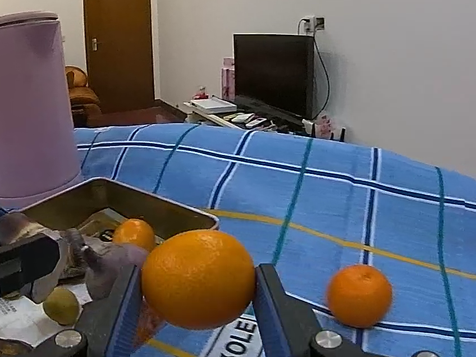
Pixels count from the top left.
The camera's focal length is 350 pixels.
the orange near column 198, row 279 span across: 3.8 cm.
